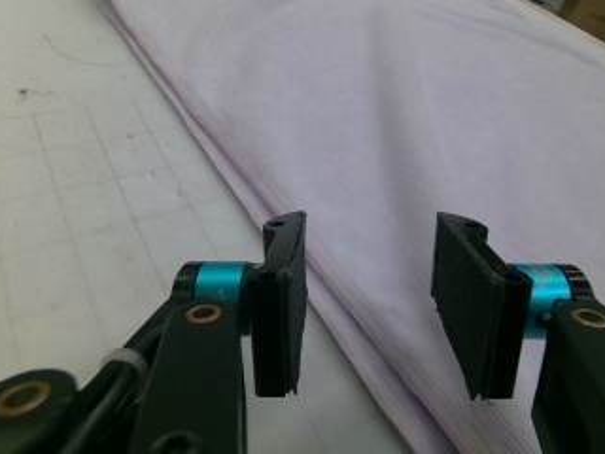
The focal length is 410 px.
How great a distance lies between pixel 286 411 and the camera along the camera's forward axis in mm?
113

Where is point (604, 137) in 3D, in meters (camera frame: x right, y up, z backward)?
(0.206, 0.061, -0.265)

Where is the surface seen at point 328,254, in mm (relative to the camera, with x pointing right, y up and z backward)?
(10, -10, -154)

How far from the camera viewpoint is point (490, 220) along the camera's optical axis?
0.604 ft

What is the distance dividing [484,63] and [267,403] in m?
0.30

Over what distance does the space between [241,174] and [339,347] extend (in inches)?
3.33

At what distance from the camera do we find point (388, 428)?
0.375ft

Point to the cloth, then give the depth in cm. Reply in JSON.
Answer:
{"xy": [458, 161], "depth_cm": 21.1}

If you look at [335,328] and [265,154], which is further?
[265,154]

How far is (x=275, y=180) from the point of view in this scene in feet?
0.58

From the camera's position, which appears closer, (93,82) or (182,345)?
(182,345)

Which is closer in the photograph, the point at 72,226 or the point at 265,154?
the point at 72,226

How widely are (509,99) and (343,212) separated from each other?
0.18 m

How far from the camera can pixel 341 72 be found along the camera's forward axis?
0.830 feet

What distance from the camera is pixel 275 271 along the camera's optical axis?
7.4 cm

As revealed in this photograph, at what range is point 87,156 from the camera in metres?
0.17

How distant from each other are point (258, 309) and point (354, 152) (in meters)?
0.14

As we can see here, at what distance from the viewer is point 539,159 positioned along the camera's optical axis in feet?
0.75
